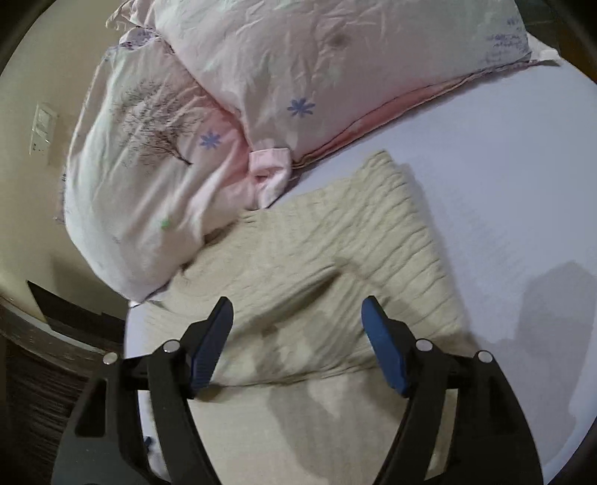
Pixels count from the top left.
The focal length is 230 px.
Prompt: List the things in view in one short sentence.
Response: In view are two printed pillows, a cream knit garment, a white sheet, a wall switch and the gripper's two fingers.

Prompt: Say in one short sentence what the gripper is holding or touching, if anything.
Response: The gripper's jaws are open and don't appear to be holding anything.

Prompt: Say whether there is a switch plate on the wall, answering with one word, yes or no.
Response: Yes

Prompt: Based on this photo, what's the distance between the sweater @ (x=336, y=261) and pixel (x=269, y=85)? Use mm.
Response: Roughly 168 mm in a straight line.

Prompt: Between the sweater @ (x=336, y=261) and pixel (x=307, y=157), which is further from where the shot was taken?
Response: My answer is pixel (x=307, y=157).

